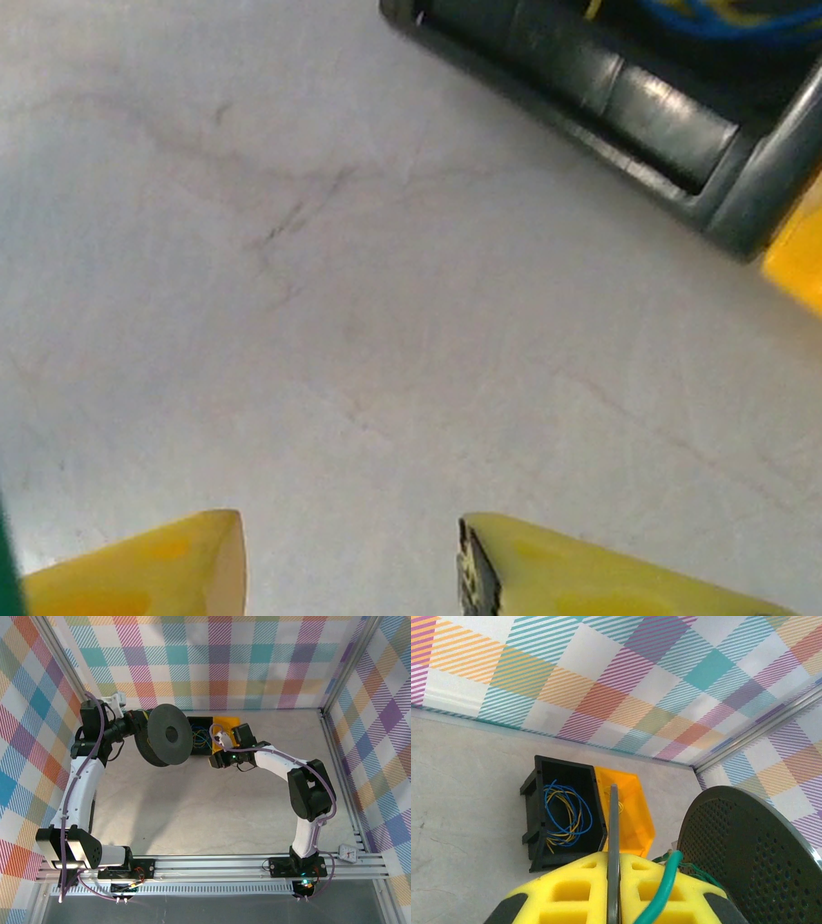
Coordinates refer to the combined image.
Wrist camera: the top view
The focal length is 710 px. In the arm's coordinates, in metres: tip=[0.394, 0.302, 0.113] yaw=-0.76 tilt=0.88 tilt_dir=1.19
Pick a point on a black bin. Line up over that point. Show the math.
Black bin: at (569, 46)
Spot straight below the gripper: (353, 549)
Offset right in the picture ≈ 0.031 m
Offset up in the picture ≈ 0.107 m
Picture right, in the arm's axes = (cos(yaw), sin(yaw)) = (cos(-0.76), sin(-0.76)) = (0.725, -0.689)
Picture up, in the arm's axes = (-sin(yaw), cos(yaw)) = (0.689, 0.725)
Move = offset right × picture right + offset up × picture up = 0.031 × (0.725, -0.689) + 0.107 × (0.689, 0.725) = (0.096, 0.056) m
Goal = tip + move = (0.394, 0.302) + (0.096, 0.056) = (0.490, 0.358) m
Distance to move = √(0.096² + 0.056²) = 0.111 m
Already lined up (within 0.02 m)? 0.111 ≥ 0.02, so no
